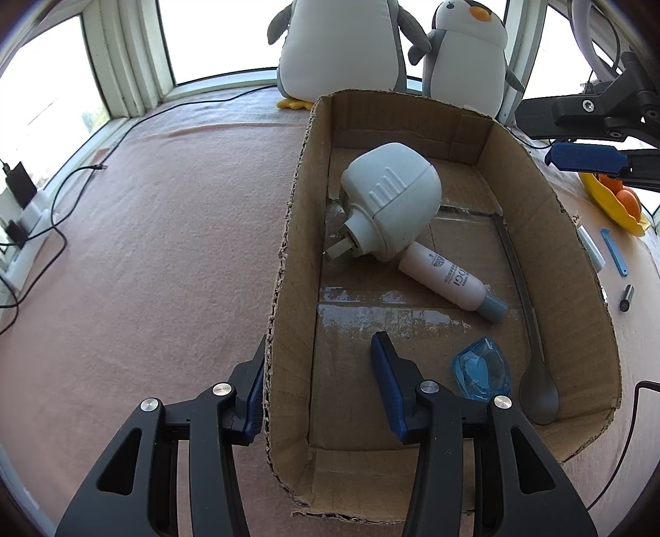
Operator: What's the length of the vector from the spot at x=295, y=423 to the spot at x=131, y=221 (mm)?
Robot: 226 mm
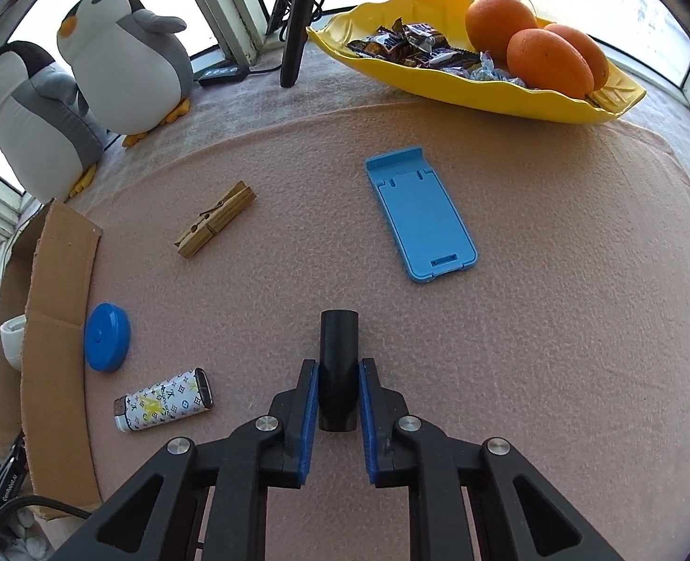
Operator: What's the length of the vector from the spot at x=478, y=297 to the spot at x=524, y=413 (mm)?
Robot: 61 mm
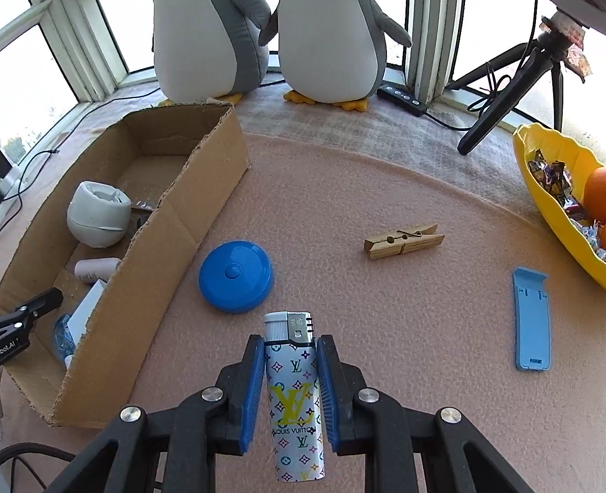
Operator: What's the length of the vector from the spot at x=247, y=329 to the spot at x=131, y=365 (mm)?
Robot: 84 mm
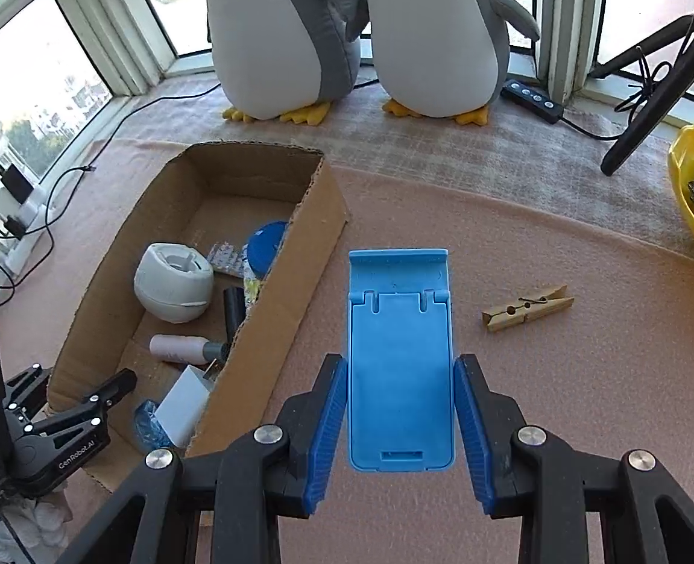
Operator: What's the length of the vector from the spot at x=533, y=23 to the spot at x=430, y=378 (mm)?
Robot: 277 mm
